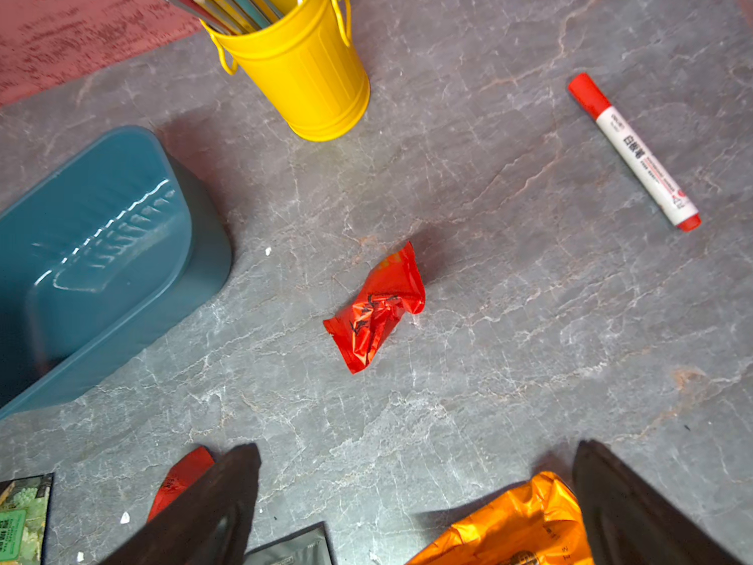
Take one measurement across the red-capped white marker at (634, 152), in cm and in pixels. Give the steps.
True size ≈ 14.4 cm
Opposite edges: (575, 78), (694, 229)
Size in pixels = sqrt((694 - 575)^2 + (229 - 78)^2) = 192 px
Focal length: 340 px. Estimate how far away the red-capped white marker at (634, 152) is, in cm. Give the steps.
Depth = focal length * true size / size in pixels = 340 * 14.4 / 192 = 25.5 cm
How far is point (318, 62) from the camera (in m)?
0.259
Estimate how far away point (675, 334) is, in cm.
24.2
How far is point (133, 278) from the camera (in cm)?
33.6
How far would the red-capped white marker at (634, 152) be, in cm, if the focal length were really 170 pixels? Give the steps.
Depth = focal length * true size / size in pixels = 170 * 14.4 / 192 = 12.8 cm
